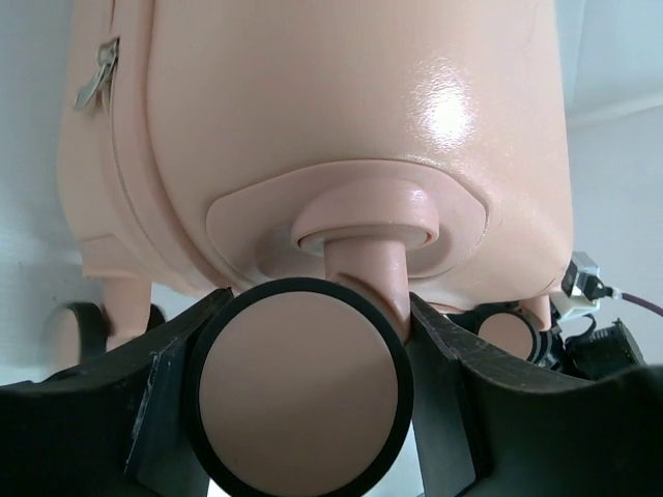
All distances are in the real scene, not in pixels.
The estimated distance from pixel (x=466, y=360) to pixel (x=518, y=368) is 1.0 centimeters.
Pixel (x=382, y=105) and pixel (x=635, y=214) differ in depth, and the closer of them is pixel (x=382, y=105).
Pixel (x=89, y=424) sits 6.2 centimeters from the camera.
